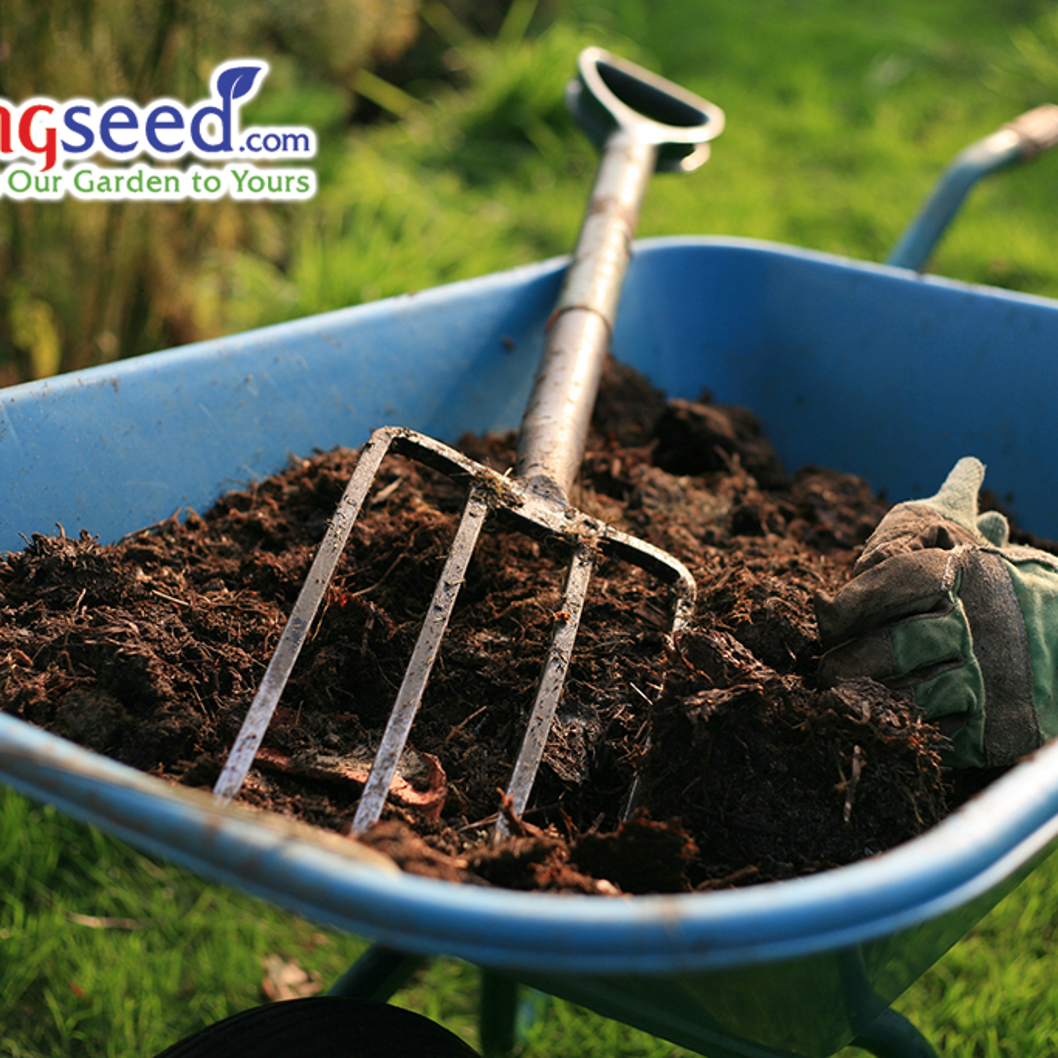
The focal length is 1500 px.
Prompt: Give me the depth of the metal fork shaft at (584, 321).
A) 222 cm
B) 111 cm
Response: B)

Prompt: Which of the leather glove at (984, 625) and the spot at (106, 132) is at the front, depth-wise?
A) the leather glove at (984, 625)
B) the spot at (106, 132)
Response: A)

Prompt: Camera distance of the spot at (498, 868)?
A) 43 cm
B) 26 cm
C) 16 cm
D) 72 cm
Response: D)

